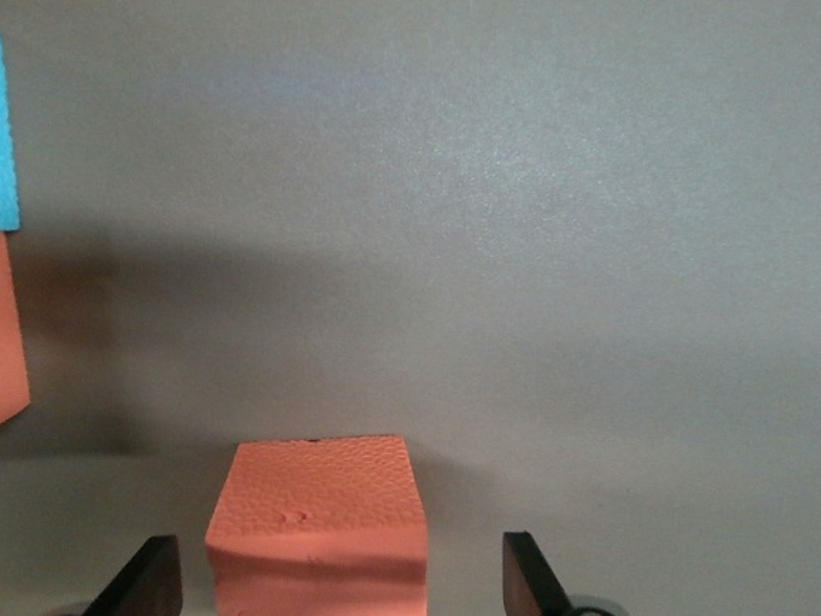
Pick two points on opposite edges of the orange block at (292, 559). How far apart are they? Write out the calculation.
Real size ≈ 5.7 cm
Opposite edges: (210, 560), (426, 558)
Size in the image = sqrt((426 - 210)^2 + (560 - 558)^2) = 216 px
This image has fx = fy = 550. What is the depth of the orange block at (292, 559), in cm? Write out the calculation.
Distance from the camera = focal length * real size / size in the image = 550 * 5.7 / 216 = 14.5 cm
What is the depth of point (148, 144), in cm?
17.3
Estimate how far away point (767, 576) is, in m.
0.229
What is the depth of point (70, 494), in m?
0.196
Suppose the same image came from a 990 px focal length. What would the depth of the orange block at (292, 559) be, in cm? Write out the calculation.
Distance from the camera = focal length * real size / size in the image = 990 * 5.7 / 216 = 26.1 cm
